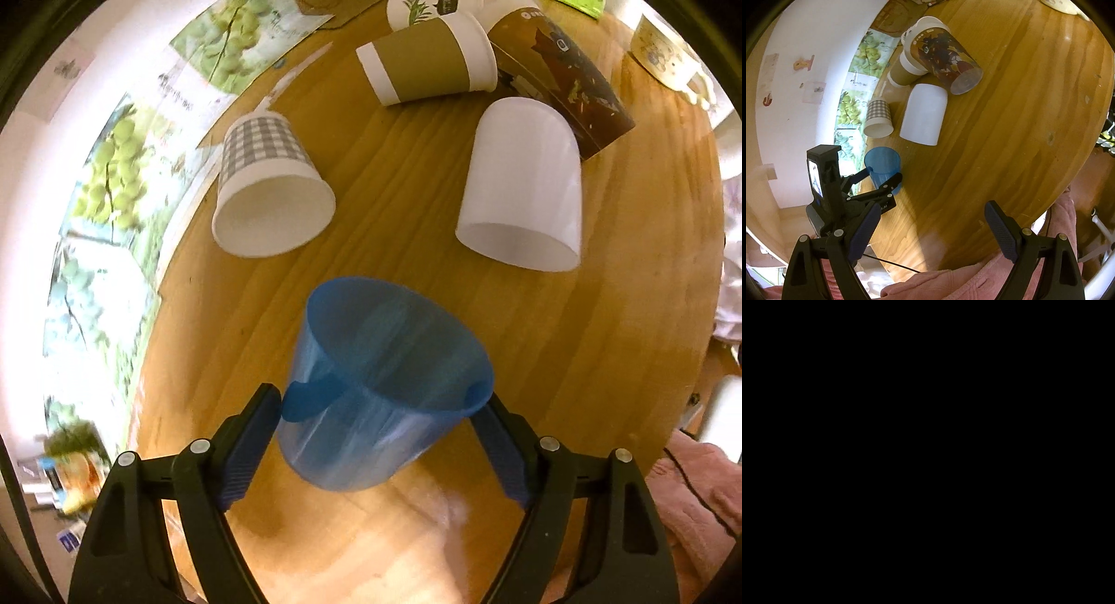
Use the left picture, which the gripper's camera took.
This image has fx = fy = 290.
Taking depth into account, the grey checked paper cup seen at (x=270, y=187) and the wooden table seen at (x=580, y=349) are 20.2 cm apart.
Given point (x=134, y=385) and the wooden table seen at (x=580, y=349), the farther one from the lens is point (x=134, y=385).
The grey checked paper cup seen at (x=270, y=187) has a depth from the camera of 12.7 cm.
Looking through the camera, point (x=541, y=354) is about 14.9 cm away.
